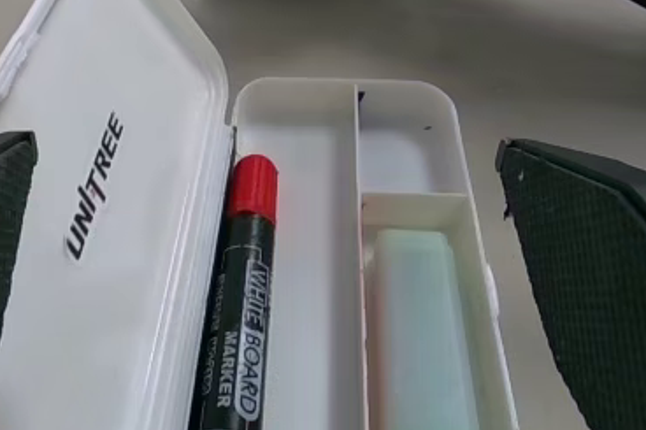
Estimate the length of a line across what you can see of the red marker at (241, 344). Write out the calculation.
Actual span ≈ 1.7 cm
Opposite edges: (204, 341), (265, 346)
Span in pixels = √((265 − 204)² + (346 − 341)²) = 61 px
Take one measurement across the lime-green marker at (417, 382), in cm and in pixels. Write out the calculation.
Actual span ≈ 2.5 cm
Opposite edges: (379, 384), (472, 380)
Span in pixels = √((472 − 379)² + (384 − 380)²) = 93 px
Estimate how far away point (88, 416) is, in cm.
15.6
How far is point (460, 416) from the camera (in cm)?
17.8
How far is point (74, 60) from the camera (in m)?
0.189
